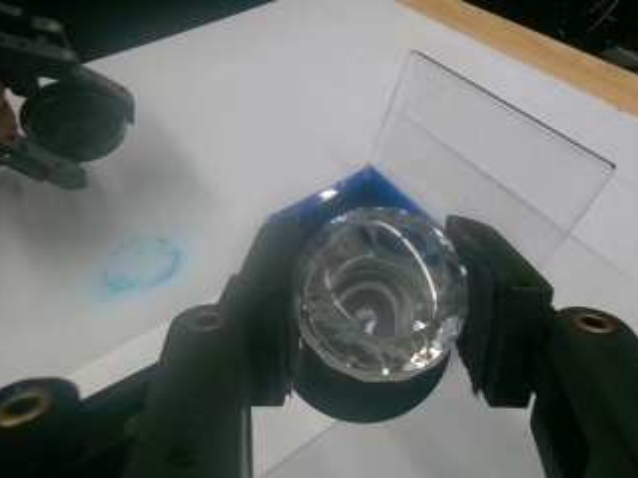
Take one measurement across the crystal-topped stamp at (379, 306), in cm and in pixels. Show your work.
Physical span ≈ 3.3 cm
Opposite edges: (379, 208), (379, 381)
Apparent span = 381 - 208 = 173 px
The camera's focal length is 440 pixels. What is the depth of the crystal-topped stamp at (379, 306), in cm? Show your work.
Distance from the camera = focal length × physical span / apparent span = 440 × 3.3 / 173 = 8.4 cm
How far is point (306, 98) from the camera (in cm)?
39.9
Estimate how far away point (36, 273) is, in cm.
28.2
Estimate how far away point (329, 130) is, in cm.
36.7
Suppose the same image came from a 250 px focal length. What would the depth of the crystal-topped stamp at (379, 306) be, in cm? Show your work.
Distance from the camera = focal length × physical span / apparent span = 250 × 3.3 / 173 = 4.8 cm
